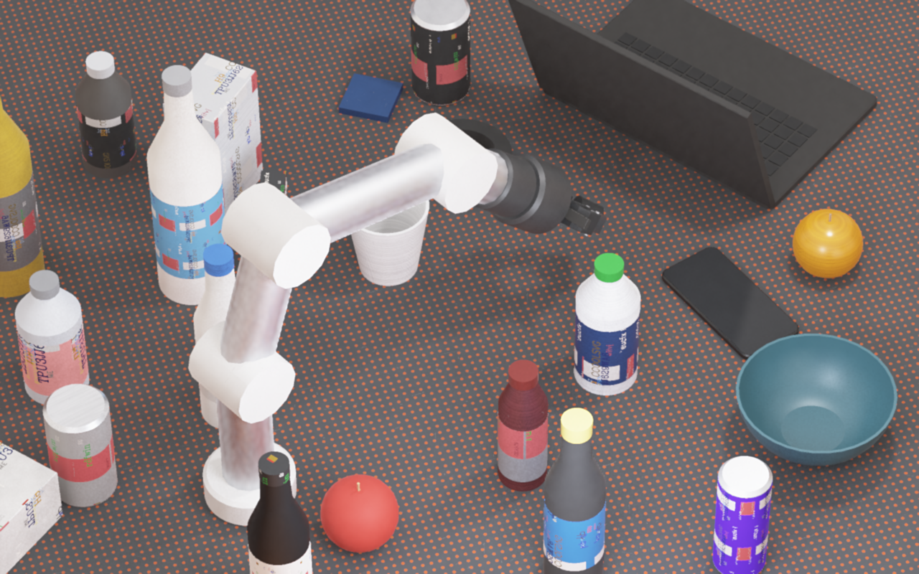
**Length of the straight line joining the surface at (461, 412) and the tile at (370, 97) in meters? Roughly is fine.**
Around 0.5 m, point to point.

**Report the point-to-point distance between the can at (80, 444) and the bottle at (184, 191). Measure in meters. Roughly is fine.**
Close to 0.3 m.

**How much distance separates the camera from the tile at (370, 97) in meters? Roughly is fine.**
Roughly 4.2 m from the viewpoint.

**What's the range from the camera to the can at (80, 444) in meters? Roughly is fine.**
Its depth is about 3.7 m.

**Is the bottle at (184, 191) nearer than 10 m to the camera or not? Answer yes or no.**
yes

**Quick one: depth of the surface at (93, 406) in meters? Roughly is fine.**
It's about 3.7 m away.

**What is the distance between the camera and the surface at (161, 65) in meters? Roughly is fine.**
Approximately 4.2 m.

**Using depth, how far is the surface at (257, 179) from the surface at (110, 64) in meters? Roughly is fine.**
Around 0.2 m.

